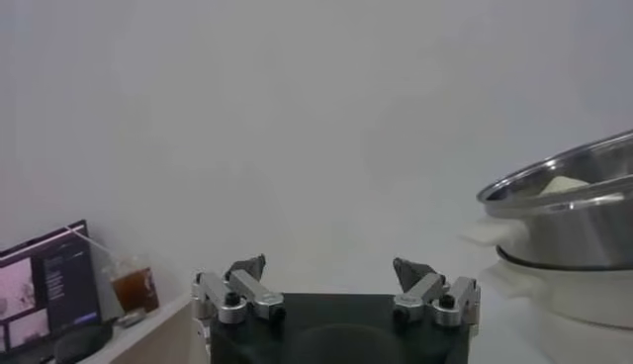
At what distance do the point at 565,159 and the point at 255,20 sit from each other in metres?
0.638

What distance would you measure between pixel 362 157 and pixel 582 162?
37.4 cm

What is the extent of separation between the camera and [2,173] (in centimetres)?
78.9

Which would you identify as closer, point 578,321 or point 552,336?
point 578,321

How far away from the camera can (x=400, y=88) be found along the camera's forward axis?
2.280 ft

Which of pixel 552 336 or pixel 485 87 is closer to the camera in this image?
pixel 552 336

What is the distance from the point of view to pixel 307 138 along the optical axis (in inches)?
28.18

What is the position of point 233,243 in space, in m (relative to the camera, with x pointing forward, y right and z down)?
(0.742, -0.188, 0.128)

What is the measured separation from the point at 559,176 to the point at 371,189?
1.101ft

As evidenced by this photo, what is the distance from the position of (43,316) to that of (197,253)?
39.1 centimetres

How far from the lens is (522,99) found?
2.232 feet

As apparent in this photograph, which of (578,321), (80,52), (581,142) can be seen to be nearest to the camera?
(578,321)

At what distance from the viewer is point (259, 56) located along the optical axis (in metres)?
0.713

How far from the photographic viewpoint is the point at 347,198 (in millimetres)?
714

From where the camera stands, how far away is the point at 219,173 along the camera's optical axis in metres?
0.738

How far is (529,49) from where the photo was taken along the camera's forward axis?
0.678 meters

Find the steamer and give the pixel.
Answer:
[574, 212]

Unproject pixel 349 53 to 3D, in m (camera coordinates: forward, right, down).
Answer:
(0.699, 0.071, -0.286)
